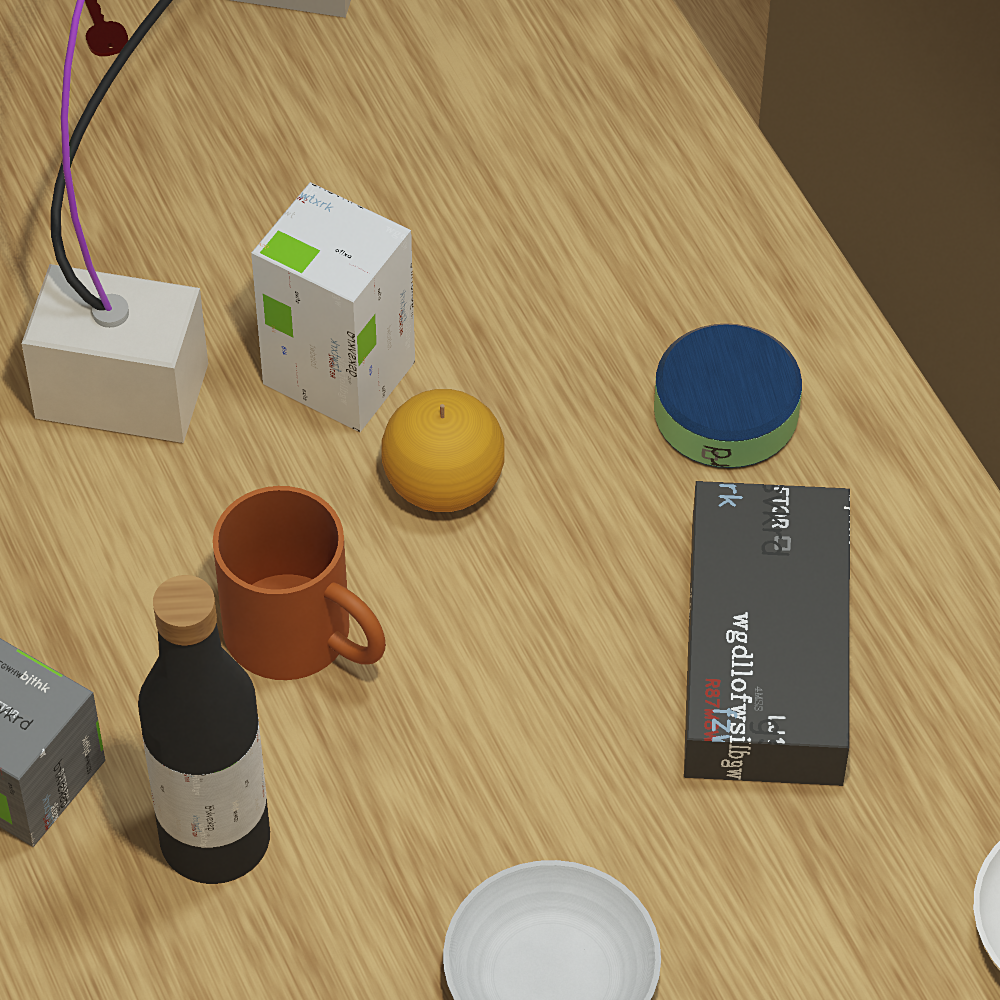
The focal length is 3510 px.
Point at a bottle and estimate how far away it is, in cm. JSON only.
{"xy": [202, 742], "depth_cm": 176.2}
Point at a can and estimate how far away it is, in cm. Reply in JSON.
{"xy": [727, 395], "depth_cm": 202.2}
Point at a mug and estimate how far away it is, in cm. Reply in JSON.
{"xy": [286, 557], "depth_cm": 197.3}
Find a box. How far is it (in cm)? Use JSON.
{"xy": [335, 306], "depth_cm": 196.1}
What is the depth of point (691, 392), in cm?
202.3
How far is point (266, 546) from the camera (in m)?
1.96
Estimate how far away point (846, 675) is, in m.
1.91
